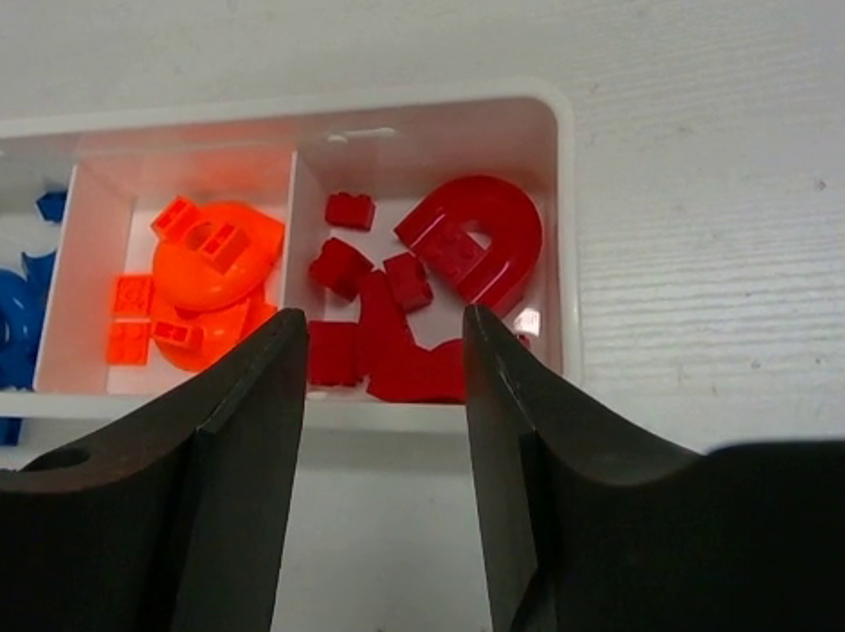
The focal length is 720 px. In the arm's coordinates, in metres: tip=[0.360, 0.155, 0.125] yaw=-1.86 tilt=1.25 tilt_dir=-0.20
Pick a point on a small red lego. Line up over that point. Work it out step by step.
Small red lego: at (411, 288)
Where the gripper would land: (470, 390)
Offset right in the picture ≈ -0.015 m
Offset up in the picture ≈ 0.031 m
Picture right, in the arm's axes = (cos(yaw), sin(yaw)) = (cos(-1.86), sin(-1.86)) = (-0.285, -0.958)
Picture up, in the arm's axes = (-sin(yaw), cos(yaw)) = (0.958, -0.285)
Move = offset right × picture right + offset up × picture up = -0.015 × (-0.285, -0.958) + 0.031 × (0.958, -0.285) = (0.034, 0.006) m
Goal = tip + move = (0.360, 0.155) + (0.034, 0.006) = (0.394, 0.161) m
Distance to move = √(0.034² + 0.006²) = 0.035 m
Lined up before moving (within 0.02 m)? 0.035 ≥ 0.02, so no
